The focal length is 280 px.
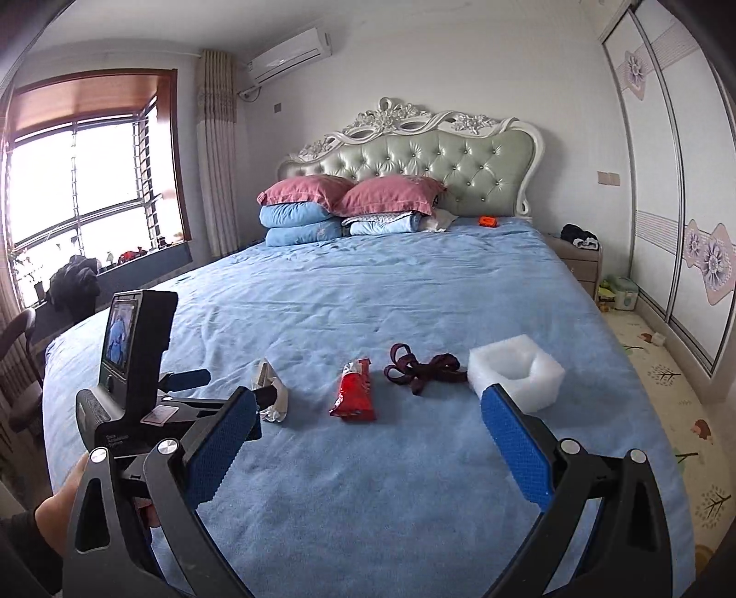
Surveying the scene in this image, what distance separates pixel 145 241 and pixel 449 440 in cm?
305.8

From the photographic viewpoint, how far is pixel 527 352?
0.927 ft

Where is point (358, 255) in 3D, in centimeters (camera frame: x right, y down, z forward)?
(-3.4, -21.2, 110.4)

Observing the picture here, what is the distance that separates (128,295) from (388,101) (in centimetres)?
218.5

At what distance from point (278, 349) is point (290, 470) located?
0.878 feet

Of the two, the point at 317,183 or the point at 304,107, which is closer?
the point at 317,183

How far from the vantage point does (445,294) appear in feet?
2.001

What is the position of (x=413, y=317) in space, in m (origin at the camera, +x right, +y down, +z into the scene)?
(0.087, 0.014, 0.524)

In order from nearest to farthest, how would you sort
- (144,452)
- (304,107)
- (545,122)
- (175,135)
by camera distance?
(144,452)
(545,122)
(175,135)
(304,107)

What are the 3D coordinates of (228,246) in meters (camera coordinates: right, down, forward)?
(-1.165, -0.532, 2.153)

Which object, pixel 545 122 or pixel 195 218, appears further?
pixel 195 218

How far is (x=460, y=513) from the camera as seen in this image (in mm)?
171

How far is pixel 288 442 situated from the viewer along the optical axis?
0.269 m

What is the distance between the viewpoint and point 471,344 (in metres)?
0.409

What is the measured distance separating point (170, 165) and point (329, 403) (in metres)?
2.501

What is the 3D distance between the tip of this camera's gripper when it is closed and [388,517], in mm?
137

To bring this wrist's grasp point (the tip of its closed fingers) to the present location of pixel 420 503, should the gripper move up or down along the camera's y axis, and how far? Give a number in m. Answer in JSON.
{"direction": "down", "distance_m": 0.120}

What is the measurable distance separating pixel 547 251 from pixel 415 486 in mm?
973

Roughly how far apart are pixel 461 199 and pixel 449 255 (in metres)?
1.024

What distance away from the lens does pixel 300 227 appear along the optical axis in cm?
174.3

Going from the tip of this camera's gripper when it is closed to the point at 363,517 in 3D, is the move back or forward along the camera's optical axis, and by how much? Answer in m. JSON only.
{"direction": "forward", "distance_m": 0.052}

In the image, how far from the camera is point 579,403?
0.812ft

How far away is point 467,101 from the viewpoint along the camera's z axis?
1.487 metres

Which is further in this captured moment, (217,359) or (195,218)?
(195,218)

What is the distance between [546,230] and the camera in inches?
64.75

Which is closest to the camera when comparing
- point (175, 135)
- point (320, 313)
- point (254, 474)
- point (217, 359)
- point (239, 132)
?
point (254, 474)

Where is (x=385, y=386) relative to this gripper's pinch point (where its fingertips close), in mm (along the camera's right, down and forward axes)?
(22, 59, 214)
